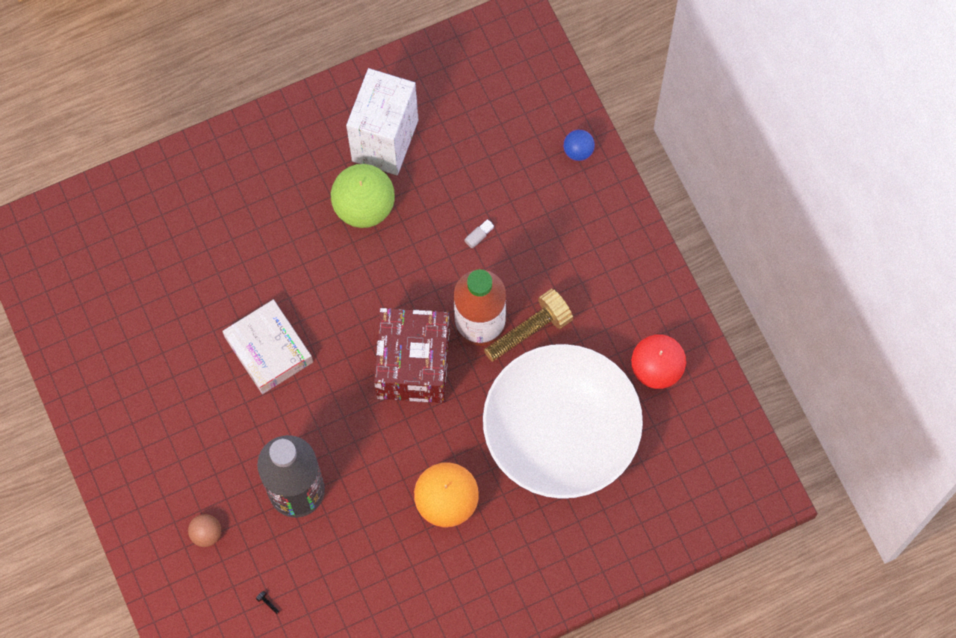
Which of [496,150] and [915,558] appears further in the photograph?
[915,558]

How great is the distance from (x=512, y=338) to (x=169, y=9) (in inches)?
51.04

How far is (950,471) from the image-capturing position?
9.259 ft

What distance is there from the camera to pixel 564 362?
2.614m

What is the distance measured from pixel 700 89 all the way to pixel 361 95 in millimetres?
744

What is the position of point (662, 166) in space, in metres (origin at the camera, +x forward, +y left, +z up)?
(3.540, -0.311, 0.257)

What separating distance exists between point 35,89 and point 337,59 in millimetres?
517

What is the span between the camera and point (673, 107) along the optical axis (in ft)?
11.103

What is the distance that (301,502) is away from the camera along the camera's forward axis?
251.3 cm

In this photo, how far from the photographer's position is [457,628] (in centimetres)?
253.7

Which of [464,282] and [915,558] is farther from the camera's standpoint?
[915,558]

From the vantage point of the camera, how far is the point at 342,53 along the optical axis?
11.836 ft

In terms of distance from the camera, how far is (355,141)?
8.717ft

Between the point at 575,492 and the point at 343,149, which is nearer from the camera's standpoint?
the point at 575,492

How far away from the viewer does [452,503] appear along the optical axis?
251.6 cm

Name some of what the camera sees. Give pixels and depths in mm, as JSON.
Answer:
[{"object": "ball", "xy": [579, 145], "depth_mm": 2692}]

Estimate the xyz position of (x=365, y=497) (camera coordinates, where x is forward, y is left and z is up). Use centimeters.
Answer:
(258.8, 13.8, -21.9)

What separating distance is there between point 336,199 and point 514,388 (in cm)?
32.8
